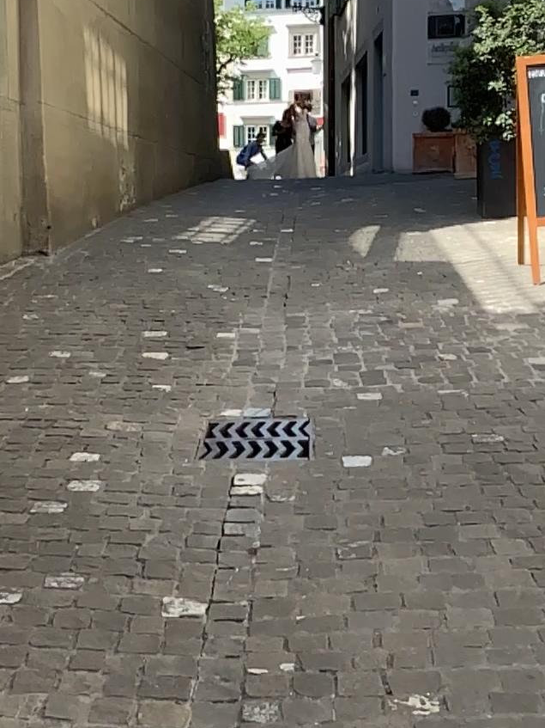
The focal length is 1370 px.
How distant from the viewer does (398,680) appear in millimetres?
2875

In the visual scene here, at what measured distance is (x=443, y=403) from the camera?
496cm

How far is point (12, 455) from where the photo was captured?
4.44 meters

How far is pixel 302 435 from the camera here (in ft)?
15.2

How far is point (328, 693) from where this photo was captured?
2.83 metres
